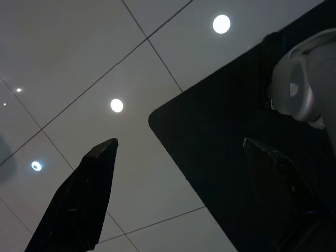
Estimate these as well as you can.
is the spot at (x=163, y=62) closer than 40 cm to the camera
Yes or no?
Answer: No.
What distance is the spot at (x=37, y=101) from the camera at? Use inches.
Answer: The spot at (x=37, y=101) sits about 34.8 in away.
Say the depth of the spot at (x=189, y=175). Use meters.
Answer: About 0.755 m.
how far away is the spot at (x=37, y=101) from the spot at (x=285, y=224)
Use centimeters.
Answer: Around 101.3 cm, point to point.
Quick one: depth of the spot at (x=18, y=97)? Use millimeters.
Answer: Its depth is about 901 mm.
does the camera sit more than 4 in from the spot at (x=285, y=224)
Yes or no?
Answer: No.
